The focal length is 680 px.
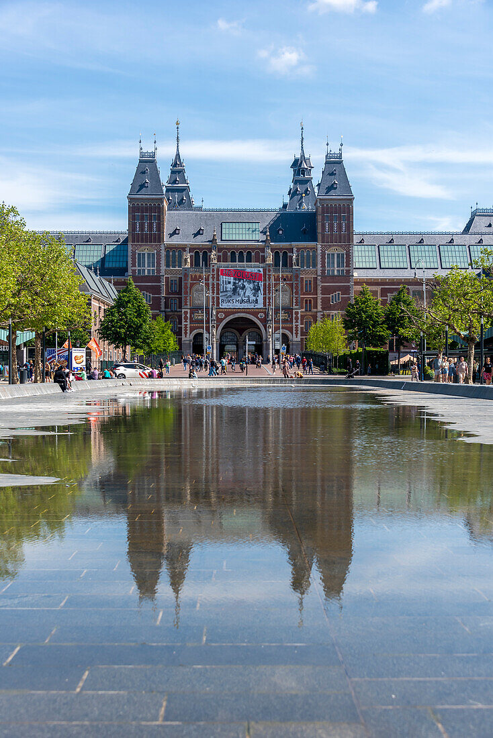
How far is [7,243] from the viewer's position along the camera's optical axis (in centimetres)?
3725

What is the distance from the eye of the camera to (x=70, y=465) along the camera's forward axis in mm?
8602

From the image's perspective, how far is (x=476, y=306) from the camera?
34906 mm

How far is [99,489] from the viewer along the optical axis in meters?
6.98

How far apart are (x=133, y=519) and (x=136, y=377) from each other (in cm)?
5059

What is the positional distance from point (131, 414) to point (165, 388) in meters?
20.4

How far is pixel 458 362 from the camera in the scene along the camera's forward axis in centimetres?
3631

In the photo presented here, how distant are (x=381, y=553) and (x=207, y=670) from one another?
2.07 metres

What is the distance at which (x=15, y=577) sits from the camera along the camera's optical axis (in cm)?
405

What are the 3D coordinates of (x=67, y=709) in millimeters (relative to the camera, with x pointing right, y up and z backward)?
(-665, -1266, -2527)

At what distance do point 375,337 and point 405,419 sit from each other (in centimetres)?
5059

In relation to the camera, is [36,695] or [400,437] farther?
[400,437]

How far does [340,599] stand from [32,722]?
175cm

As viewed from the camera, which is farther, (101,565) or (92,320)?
(92,320)

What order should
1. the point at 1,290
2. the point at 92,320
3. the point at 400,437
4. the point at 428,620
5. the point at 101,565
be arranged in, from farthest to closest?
the point at 92,320 → the point at 1,290 → the point at 400,437 → the point at 101,565 → the point at 428,620

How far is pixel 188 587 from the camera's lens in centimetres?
384

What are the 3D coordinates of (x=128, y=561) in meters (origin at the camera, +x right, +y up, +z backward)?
(-0.76, -1.24, -4.38)

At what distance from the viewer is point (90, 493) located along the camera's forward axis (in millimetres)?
6758

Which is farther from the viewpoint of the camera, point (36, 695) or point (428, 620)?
point (428, 620)

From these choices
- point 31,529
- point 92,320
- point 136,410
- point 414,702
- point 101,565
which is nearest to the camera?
point 414,702

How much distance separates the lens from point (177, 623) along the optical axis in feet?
10.8

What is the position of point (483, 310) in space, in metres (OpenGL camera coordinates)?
(11.81, 2.92, -33.84)

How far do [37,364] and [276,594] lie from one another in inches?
1449
